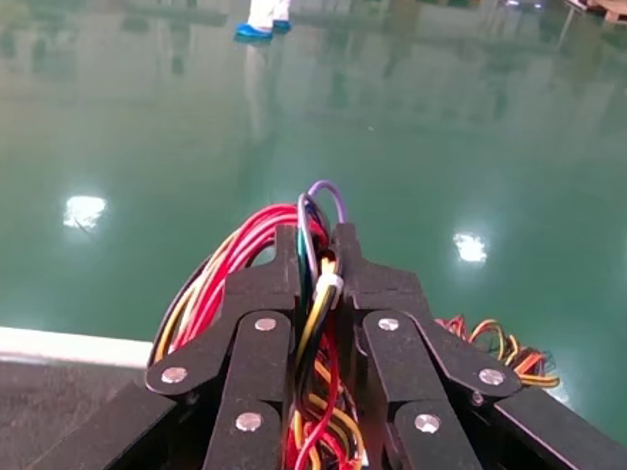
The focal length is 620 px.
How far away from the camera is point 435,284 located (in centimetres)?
235.8

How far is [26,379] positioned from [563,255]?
2347 mm

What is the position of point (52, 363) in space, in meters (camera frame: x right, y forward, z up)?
(-0.297, 0.688, -0.147)

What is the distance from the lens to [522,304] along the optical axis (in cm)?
231.5

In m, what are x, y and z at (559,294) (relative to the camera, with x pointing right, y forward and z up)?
(0.929, 2.391, -0.226)

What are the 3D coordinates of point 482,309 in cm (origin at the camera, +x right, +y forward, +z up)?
(60.8, 227.0, -27.2)

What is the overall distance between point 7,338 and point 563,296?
215.7 cm

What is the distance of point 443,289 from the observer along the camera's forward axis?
2.35m

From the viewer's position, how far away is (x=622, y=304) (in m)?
2.39

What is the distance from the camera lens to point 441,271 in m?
2.43

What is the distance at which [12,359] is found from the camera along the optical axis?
68.3cm

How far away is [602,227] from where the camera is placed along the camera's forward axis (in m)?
2.81

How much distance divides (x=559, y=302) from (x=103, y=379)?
2.03 meters

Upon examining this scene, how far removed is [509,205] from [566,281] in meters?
0.50

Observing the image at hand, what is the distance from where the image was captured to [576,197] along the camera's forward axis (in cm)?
296.6

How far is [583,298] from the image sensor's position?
239.1 centimetres
